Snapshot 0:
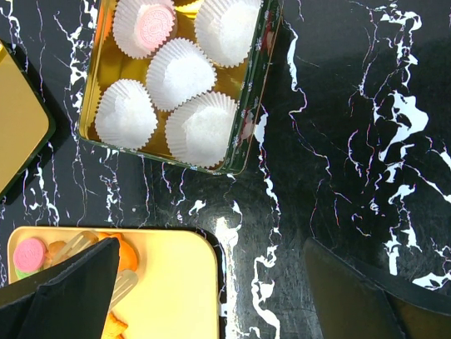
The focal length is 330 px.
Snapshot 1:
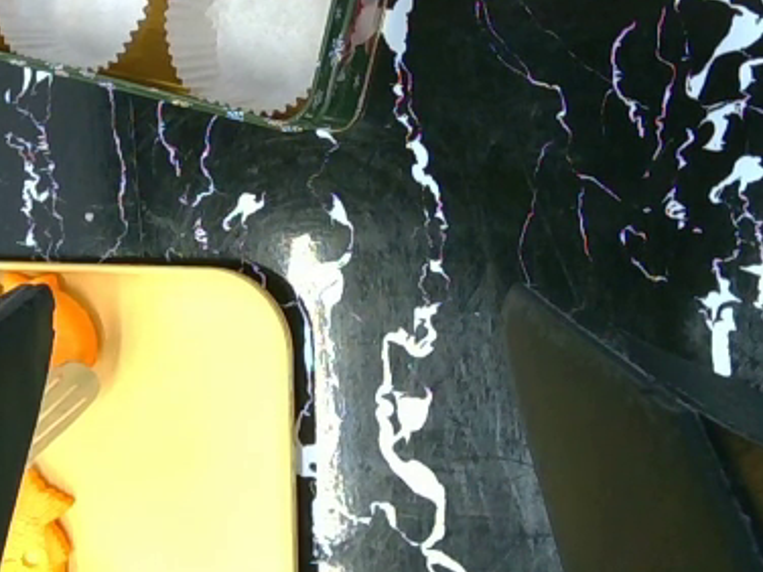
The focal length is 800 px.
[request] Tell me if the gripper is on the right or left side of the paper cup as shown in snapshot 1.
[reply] right
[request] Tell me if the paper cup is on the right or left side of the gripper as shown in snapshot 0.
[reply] left
